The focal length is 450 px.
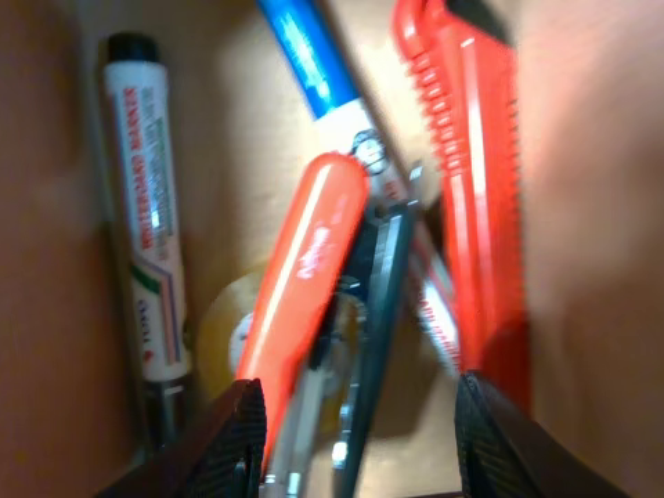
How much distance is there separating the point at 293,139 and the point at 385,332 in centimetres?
6.6

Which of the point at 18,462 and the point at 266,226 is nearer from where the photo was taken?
the point at 18,462

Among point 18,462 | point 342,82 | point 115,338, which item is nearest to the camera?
point 18,462

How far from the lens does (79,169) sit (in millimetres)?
137

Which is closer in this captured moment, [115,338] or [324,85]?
[324,85]

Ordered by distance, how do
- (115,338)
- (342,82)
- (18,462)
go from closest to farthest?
(18,462), (342,82), (115,338)

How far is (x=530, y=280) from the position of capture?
0.130 metres

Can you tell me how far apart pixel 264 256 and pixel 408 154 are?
0.188 ft

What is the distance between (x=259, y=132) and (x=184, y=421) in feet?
0.319

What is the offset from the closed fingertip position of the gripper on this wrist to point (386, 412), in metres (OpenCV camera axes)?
(0.014, 0.025, 0.066)

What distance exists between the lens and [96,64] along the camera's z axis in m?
0.136

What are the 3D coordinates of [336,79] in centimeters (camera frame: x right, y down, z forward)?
(0.2, -4.9, 12.8)

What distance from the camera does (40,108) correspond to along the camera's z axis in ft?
0.402

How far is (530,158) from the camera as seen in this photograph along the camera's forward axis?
123 mm

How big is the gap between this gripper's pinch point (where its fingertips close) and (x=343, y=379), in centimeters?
3.4

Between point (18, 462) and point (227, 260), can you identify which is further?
point (227, 260)

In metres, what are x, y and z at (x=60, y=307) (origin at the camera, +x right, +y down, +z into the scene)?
(-0.073, 0.016, 0.125)

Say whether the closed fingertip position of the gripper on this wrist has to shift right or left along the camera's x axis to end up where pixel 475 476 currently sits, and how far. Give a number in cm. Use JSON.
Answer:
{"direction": "right", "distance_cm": 2.1}

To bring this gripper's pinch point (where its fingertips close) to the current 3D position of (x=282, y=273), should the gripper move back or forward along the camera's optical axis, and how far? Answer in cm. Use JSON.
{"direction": "forward", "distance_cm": 1.8}

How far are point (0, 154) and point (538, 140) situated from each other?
133 millimetres

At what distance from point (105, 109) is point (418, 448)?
0.154 metres

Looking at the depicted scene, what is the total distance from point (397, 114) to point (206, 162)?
0.062 m

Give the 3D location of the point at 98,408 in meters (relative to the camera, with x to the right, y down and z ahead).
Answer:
(-0.070, 0.048, 0.139)

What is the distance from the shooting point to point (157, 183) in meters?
0.135

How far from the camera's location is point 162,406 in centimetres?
14.7

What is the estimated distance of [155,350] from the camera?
0.143 metres

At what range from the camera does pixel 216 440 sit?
0.220 ft
